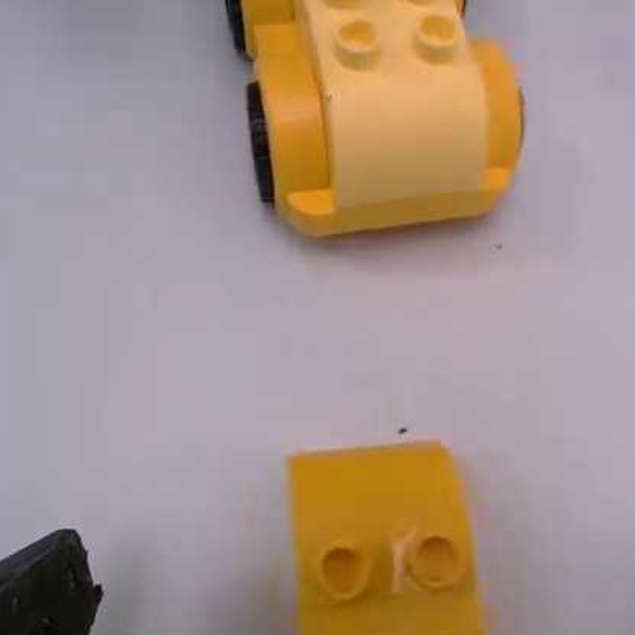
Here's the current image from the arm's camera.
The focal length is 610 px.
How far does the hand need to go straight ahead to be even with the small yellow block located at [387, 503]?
1.1 centimeters
